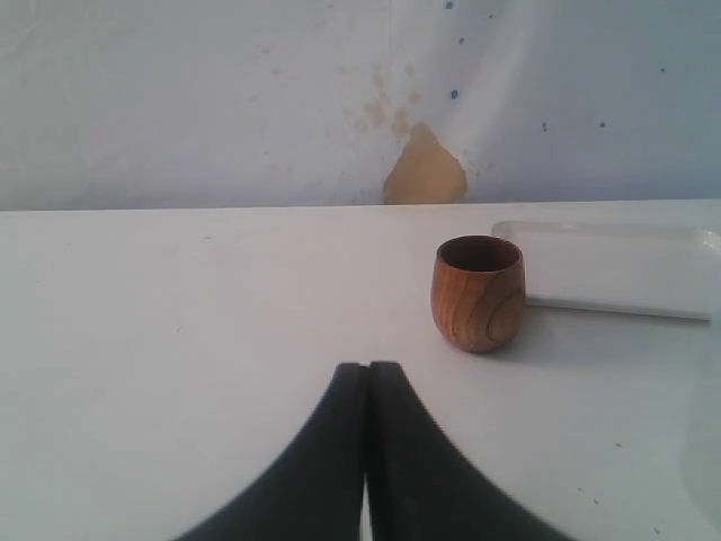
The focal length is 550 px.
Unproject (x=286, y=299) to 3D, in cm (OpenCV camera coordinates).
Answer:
(-7.0, 5.2, 53.7)

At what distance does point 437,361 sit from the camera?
0.436 meters

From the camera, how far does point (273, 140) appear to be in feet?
2.442

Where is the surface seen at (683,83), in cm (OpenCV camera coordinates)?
(39.2, -19.5, 67.7)

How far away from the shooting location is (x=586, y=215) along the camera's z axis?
68.6 centimetres

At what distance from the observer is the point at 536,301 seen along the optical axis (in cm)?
50.7

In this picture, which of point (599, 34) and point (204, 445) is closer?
point (204, 445)

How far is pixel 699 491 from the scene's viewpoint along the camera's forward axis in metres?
0.319

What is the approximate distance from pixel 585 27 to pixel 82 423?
652 mm

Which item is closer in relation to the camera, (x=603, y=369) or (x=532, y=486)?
(x=532, y=486)

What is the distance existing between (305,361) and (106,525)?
0.175 metres

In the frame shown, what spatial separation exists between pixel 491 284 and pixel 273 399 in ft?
0.590

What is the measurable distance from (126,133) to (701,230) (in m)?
0.712

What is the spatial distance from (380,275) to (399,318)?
0.082m

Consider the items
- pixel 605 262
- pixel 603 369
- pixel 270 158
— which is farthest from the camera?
pixel 270 158

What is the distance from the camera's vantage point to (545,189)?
0.751 meters

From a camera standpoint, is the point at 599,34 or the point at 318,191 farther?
the point at 318,191

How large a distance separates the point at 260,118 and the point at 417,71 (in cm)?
21.2

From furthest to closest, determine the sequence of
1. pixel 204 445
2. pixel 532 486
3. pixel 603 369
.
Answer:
1. pixel 603 369
2. pixel 204 445
3. pixel 532 486

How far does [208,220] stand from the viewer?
72.9cm

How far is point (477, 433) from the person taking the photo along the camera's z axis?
36.8 cm

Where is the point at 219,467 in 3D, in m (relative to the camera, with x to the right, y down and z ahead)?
(-0.088, 0.140, 0.354)

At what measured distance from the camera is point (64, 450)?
37.4 centimetres
